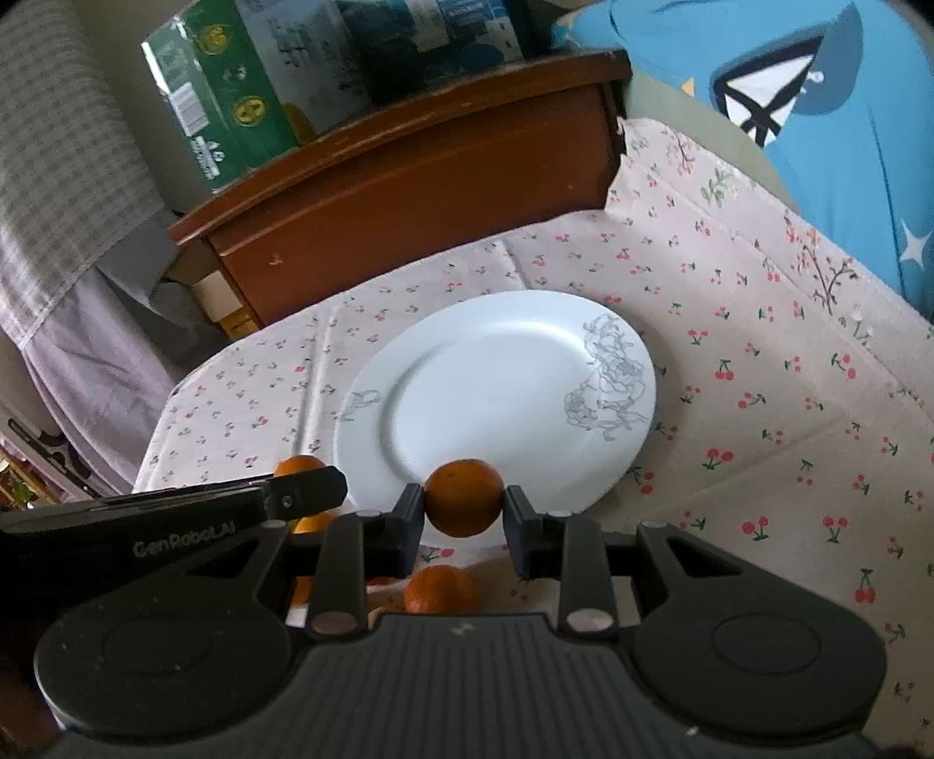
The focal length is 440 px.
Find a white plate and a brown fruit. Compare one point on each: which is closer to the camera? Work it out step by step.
White plate: at (536, 383), depth ≈ 27.1 cm
Brown fruit: at (462, 491), depth ≈ 13.6 cm
Depths: 13.6 < 27.1
Closer to the camera: brown fruit
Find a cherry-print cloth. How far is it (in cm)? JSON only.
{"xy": [789, 449], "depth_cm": 17.7}
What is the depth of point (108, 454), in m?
0.548
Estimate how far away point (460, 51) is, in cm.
44.6
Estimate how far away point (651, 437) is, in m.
0.220
